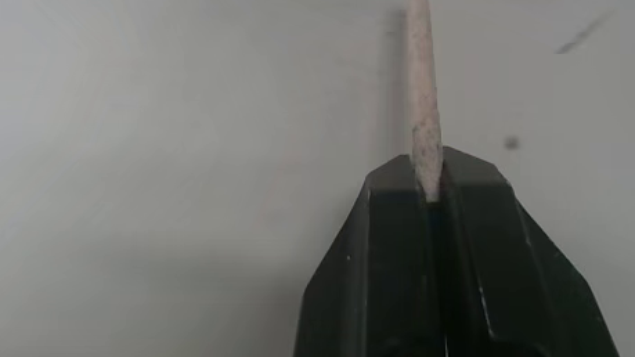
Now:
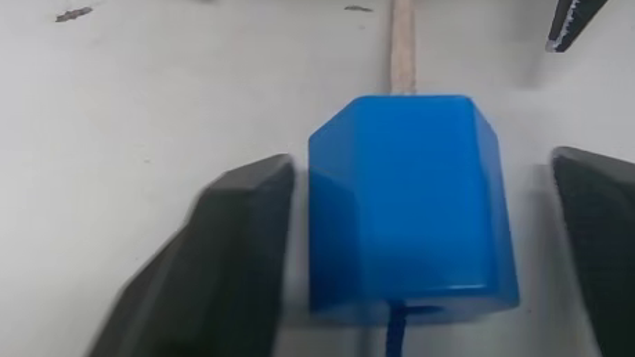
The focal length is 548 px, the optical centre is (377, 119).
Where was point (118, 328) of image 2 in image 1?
on the gripper
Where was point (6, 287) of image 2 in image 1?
out of view
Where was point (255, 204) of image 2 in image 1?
on the gripper
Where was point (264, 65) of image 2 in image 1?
out of view
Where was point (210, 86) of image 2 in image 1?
out of view
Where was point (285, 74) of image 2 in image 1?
out of view
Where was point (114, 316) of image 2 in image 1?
on the gripper
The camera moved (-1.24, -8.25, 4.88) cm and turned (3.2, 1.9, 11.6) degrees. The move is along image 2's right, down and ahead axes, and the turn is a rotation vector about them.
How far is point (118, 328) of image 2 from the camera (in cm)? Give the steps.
Match in image 1: it moves with the camera, so can't triangulate
Depth by eye ~ 6.1 cm
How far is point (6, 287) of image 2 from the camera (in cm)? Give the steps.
Match in image 1: out of view, so can't triangulate
Depth by eye ~ 8.8 cm
